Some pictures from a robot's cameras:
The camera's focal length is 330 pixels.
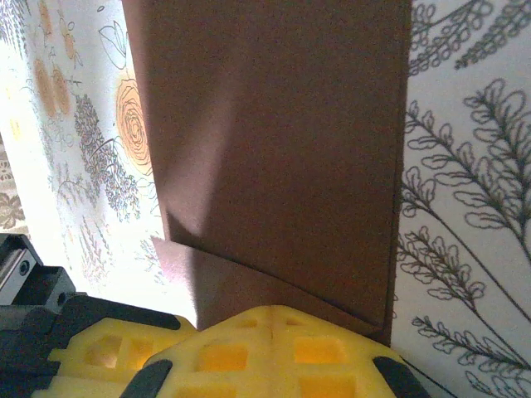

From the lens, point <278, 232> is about 83 mm away.
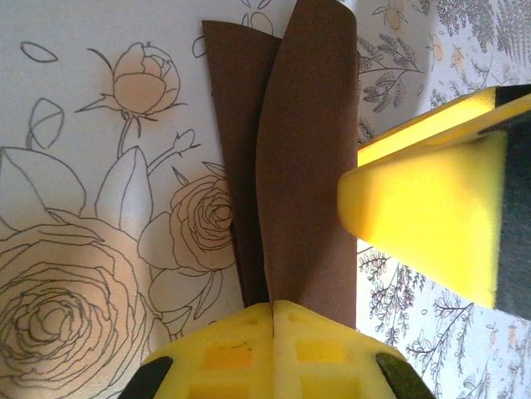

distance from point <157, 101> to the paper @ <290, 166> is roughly 44 mm
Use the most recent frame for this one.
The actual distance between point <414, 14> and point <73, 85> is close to 176 mm.
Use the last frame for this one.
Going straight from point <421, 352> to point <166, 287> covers 135 mm.
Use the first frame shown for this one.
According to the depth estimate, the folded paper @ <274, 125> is 74 mm from the camera.
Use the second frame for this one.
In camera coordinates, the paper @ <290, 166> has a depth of 104 mm.
